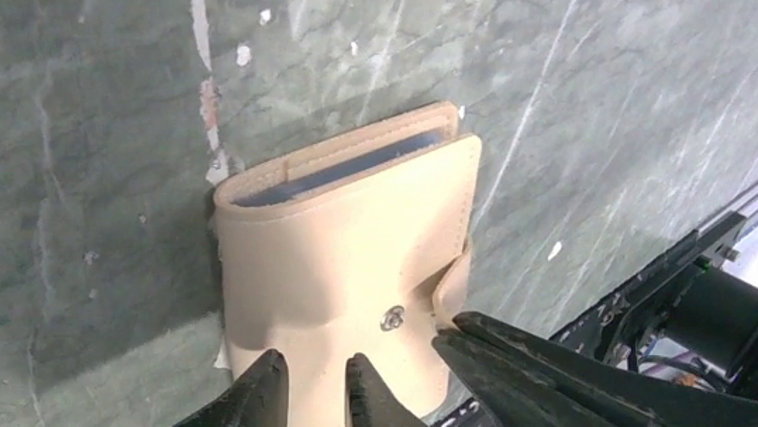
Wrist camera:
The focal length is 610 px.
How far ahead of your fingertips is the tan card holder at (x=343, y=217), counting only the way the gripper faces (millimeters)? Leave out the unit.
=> 23
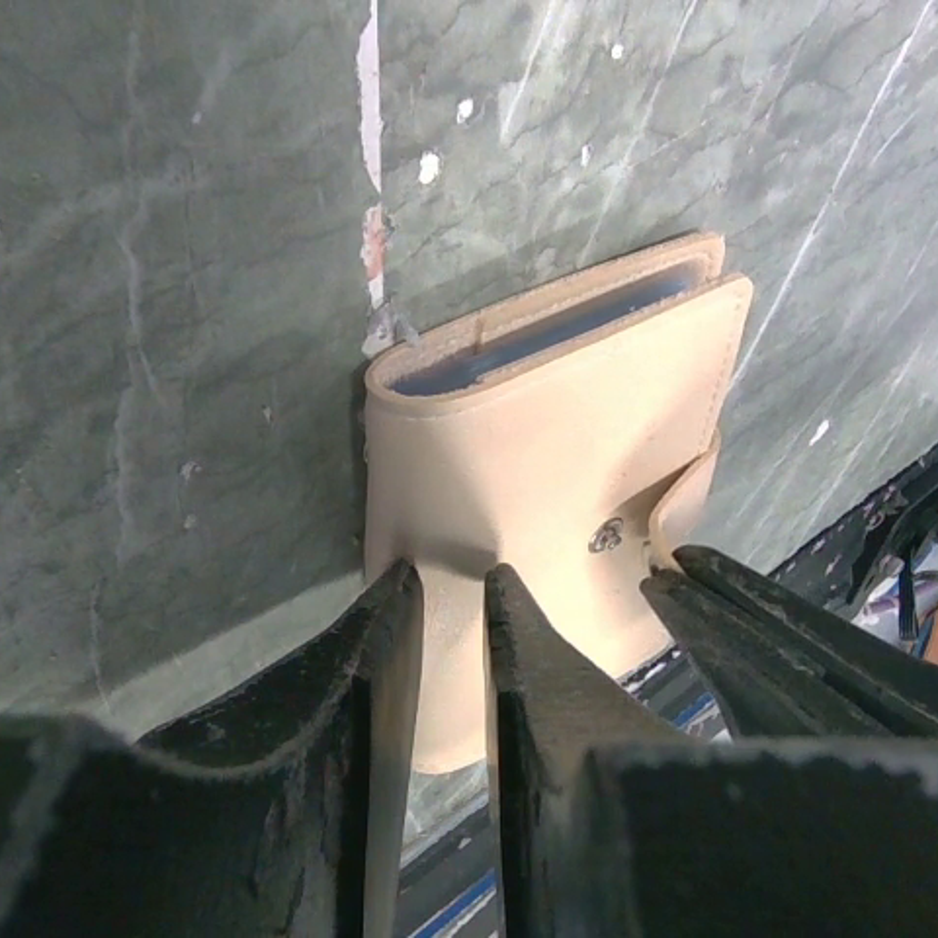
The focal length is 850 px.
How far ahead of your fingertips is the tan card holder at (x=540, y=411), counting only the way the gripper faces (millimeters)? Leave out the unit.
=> 12
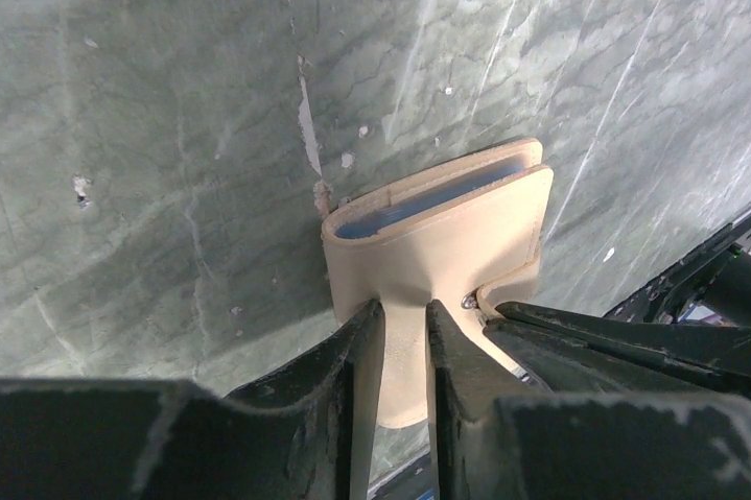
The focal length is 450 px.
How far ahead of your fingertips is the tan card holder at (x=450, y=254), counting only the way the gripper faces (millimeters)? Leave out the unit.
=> 9
